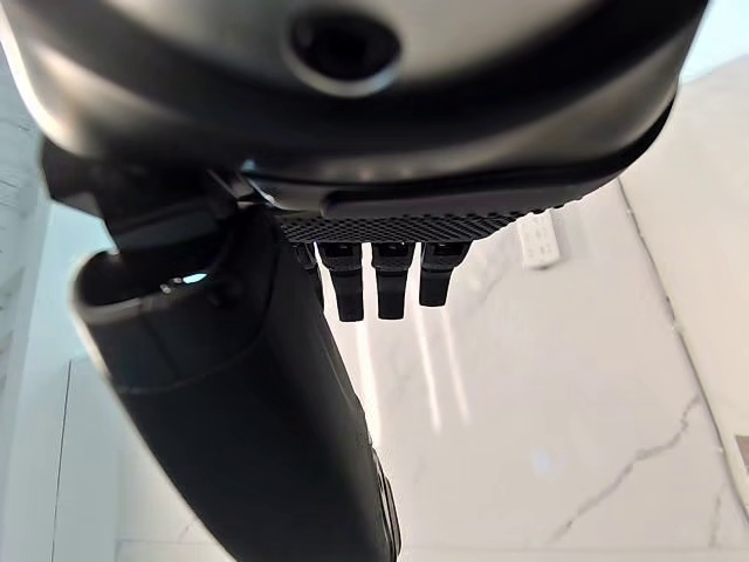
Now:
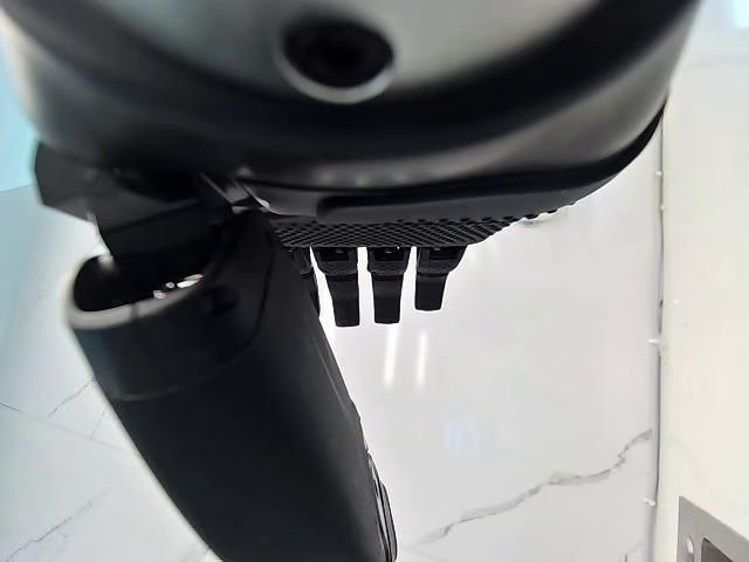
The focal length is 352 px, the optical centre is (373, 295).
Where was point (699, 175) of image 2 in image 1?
[687, 207]
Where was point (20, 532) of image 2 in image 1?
out of view
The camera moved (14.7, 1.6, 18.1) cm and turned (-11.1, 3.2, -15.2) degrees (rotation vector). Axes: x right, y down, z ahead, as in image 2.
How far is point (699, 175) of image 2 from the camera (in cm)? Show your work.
Same point in image 1: (687, 207)
Lens distortion: small
Corrected for the turn = (687, 207) rotated by (11.1, -3.2, 15.2) degrees = (687, 223)
Shift in y = 223 - 175 = 48 px
Pixels from centre = 223 - 295 = -72 px
Depth = (focal length * move down - pixels from centre * move ahead) / shift = (352 * 1.6 - (-72) * 18.1) / 48 = (563.2 - (-1303.2)) / 48 = 1866.4 / 48 = 38.9 cm
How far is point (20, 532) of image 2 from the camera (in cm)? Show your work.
Same point in image 1: out of view, so can't triangulate
Depth by eye ≈ 55.3 cm
